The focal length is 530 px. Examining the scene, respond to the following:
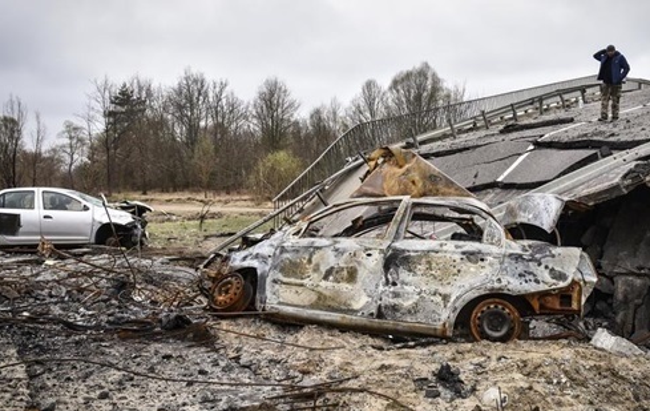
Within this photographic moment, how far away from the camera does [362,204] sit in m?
5.99

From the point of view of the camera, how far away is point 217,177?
42.7 m

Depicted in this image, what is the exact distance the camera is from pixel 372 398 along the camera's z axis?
3.98m

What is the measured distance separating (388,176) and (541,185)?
9.76 feet

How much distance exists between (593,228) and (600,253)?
50 cm

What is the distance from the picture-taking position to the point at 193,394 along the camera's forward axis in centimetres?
386

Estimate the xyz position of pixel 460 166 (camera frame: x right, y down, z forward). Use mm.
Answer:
(3194, -906, 12361)

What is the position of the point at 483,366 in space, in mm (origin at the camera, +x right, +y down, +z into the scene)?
(1374, 1397, 4526)

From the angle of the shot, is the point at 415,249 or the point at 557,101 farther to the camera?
the point at 557,101

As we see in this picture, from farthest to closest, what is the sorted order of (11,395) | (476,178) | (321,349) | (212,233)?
(212,233) > (476,178) > (321,349) > (11,395)

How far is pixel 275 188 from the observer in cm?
3194

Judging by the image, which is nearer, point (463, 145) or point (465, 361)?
point (465, 361)

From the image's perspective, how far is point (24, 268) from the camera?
30.7ft

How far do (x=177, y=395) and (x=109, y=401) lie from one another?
1.44ft

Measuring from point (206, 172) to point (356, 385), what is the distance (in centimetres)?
3912

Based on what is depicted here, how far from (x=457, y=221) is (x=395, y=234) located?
1.14 m

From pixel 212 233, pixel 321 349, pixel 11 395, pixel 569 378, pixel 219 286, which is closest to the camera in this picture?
pixel 11 395

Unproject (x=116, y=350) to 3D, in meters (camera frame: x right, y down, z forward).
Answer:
(-1.90, 1.32, 4.95)

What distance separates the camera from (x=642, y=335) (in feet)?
20.9

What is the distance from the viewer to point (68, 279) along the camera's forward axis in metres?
8.25

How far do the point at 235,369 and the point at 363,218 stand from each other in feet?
8.75

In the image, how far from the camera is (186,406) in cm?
361
